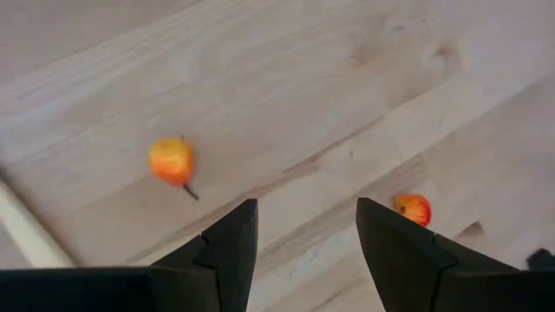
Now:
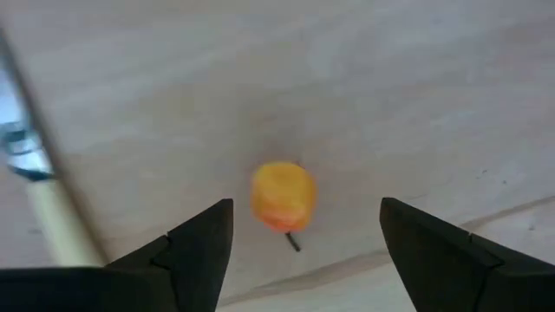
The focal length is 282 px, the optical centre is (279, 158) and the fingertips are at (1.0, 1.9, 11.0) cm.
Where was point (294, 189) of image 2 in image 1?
[175, 151]
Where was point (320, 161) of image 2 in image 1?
[198, 135]
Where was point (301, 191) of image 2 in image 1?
[180, 151]
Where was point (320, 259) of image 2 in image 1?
[214, 202]
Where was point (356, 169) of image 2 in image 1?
[224, 136]
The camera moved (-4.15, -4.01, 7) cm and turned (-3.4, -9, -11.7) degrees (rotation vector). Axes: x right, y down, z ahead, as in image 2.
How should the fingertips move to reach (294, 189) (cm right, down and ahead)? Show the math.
Same point in image 1: (175, 151)
Lens distortion: small
Without the rotation = (175, 151) rotated by (3.4, 9, 11.7) degrees = (227, 119)
Shift in y = 119 - 189 = -70 px
Pixels from centre = 119 - 158 = -39 px
Depth = (focal length * move down - pixels from centre * move ahead) / shift = (282 * (-4.01) - (-39) * 7) / (-70) = (-1130.82 - (-273)) / (-70) = -857.82 / (-70) = 12.3 cm
Right of the camera = (x - centre x) * depth / focal length = (294 - 279) * 12.3 / 282 = 0.7 cm
Down from the camera = (y - centre y) * depth / focal length = (189 - 158) * 12.3 / 282 = 1.4 cm
Offset = (right, down, depth) - fingertips = (0.7, 1.4, 12.3) - (1.0, 1.9, 11.0) = (-0.3, -0.5, 1.3) cm
Between the fingers? maybe
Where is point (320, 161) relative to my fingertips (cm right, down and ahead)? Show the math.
Same point in image 1: (198, 135)
Lens distortion: small
Without the rotation = (198, 135) rotated by (3.4, 9, 11.7) degrees = (251, 108)
Shift in x = 251 - 320 = -69 px
Pixels from centre = 251 - 279 = -28 px
Depth = (focal length * move right - pixels from centre * move ahead) / shift = (282 * (-4.15) - (-28) * 7) / (-69) = (-1170.3 - (-196)) / (-69) = -974.3 / (-69) = 14.1 cm
Right of the camera = (x - centre x) * depth / focal length = (320 - 279) * 14.1 / 282 = 2.1 cm
Down from the camera = (y - centre y) * depth / focal length = (161 - 158) * 14.1 / 282 = 0.1 cm
Offset = (right, down, depth) - fingertips = (2.1, 0.1, 14.1) - (1.0, 1.9, 11.0) = (1.1, -1.8, 3.1) cm
Between the fingers? no
